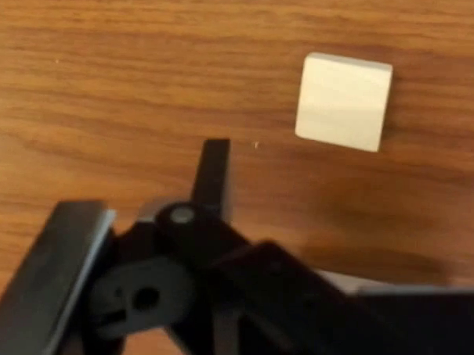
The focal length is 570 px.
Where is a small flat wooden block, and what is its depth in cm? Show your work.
Position in the image: (343, 105)
Edges: (334, 144), (350, 57)
Apparent size = sqrt((350 - 334)^2 + (144 - 57)^2) = 88 px
Real size ≈ 3.4 cm
Distance from the camera = focal length * real size / apparent size = 570 * 3.4 / 88 = 22.0 cm
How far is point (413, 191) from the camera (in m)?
0.227
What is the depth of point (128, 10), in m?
0.238
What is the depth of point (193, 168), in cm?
24.6
